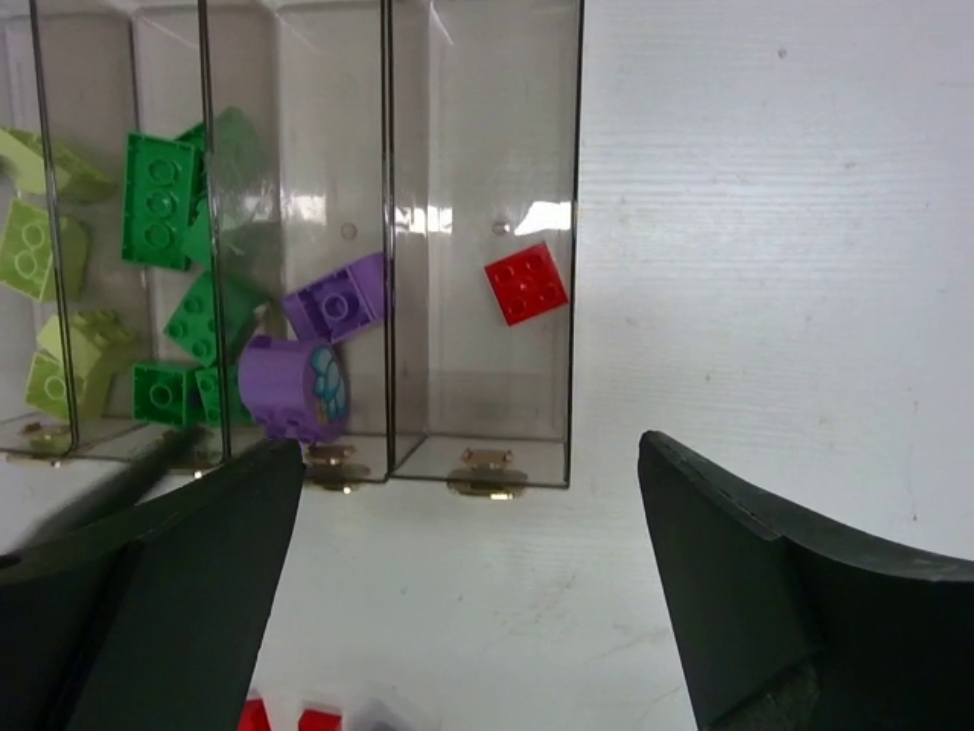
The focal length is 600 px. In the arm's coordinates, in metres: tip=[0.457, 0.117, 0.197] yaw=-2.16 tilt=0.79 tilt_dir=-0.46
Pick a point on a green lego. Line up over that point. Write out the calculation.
Green lego: at (163, 387)
Going straight down, the gripper lands at: (524, 376)
Offset right in the image ≈ -0.192 m
Offset up in the image ≈ -0.004 m
Image right, in the arm's axes = (cos(yaw), sin(yaw)) = (cos(-2.16), sin(-2.16)) = (-0.556, -0.831)
Image up, in the arm's axes = (-sin(yaw), cos(yaw)) = (0.831, -0.556)
Move = offset right * image right + offset up * image up = -0.192 * (-0.556, -0.831) + (-0.004) * (0.831, -0.556) = (0.103, 0.162) m
Target = tip + move = (0.457, 0.117) + (0.103, 0.162) = (0.560, 0.279) m
Length of the move = sqrt(0.103^2 + 0.162^2) = 0.192 m
Lined up before the move (within 0.02 m)? 0.192 >= 0.02, so no
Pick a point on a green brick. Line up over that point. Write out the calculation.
Green brick: at (163, 166)
Going straight down, the gripper lands at: (524, 376)
Offset right in the image ≈ -0.177 m
Offset up in the image ≈ 0.109 m
Image right, in the arm's axes = (cos(yaw), sin(yaw)) = (cos(-2.16), sin(-2.16)) = (-0.556, -0.831)
Image up, in the arm's axes = (-sin(yaw), cos(yaw)) = (0.831, -0.556)
Move = offset right * image right + offset up * image up = -0.177 * (-0.556, -0.831) + 0.109 * (0.831, -0.556) = (0.189, 0.086) m
Target = tip + move = (0.457, 0.117) + (0.189, 0.086) = (0.646, 0.203) m
Length of the move = sqrt(0.189^2 + 0.086^2) = 0.208 m
Lined up before the move (within 0.02 m)? 0.208 >= 0.02, so no
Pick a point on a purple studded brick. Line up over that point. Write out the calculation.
Purple studded brick: at (340, 303)
Going straight down, the gripper lands at: (524, 376)
Offset right in the image ≈ -0.089 m
Offset up in the image ≈ 0.039 m
Image right, in the arm's axes = (cos(yaw), sin(yaw)) = (cos(-2.16), sin(-2.16)) = (-0.556, -0.831)
Image up, in the arm's axes = (-sin(yaw), cos(yaw)) = (0.831, -0.556)
Move = offset right * image right + offset up * image up = -0.089 * (-0.556, -0.831) + 0.039 * (0.831, -0.556) = (0.082, 0.052) m
Target = tip + move = (0.457, 0.117) + (0.082, 0.052) = (0.539, 0.169) m
Length of the move = sqrt(0.082^2 + 0.052^2) = 0.097 m
Lined up before the move (within 0.02 m)? 0.097 >= 0.02, so no
